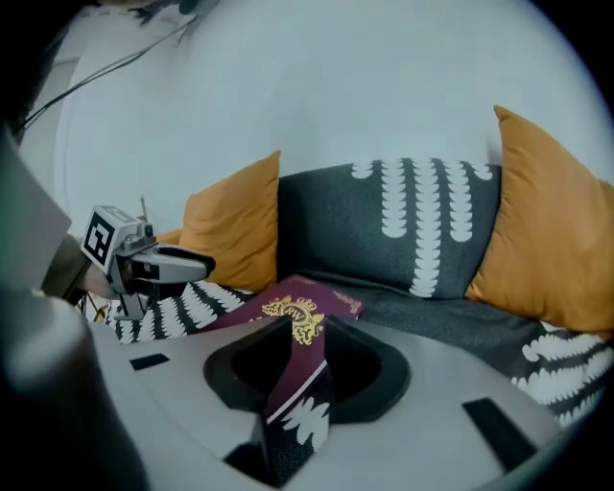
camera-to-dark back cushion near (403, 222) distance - 249 mm
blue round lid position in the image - blue round lid not found
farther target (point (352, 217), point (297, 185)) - point (297, 185)
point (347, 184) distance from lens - 305 mm
